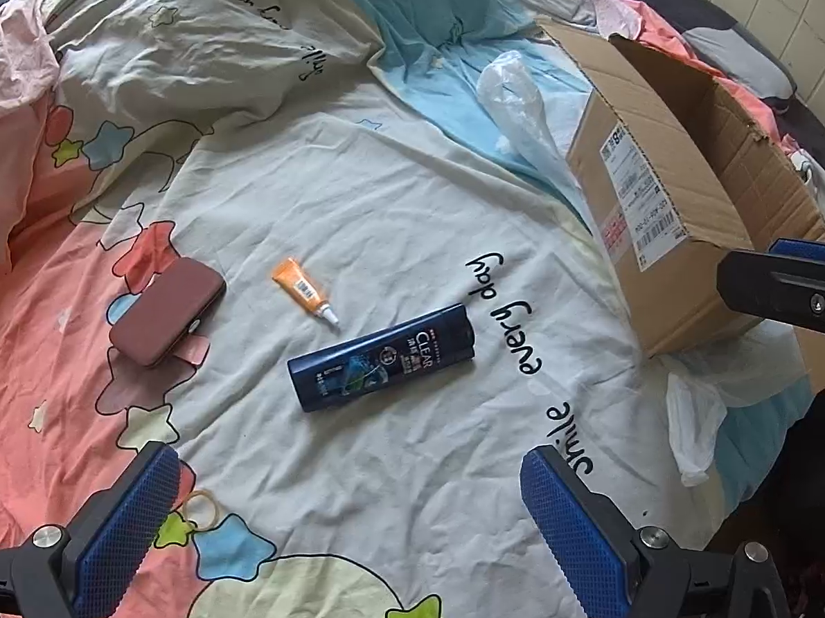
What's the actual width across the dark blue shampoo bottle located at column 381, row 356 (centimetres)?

roughly 4.0 cm

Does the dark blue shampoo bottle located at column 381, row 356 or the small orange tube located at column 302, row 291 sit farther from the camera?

the small orange tube

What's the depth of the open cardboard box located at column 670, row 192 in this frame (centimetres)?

roughly 16.7 cm

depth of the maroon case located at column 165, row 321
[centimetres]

roughly 33.0 cm

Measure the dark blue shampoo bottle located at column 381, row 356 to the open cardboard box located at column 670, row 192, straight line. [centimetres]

roughly 21.2 cm

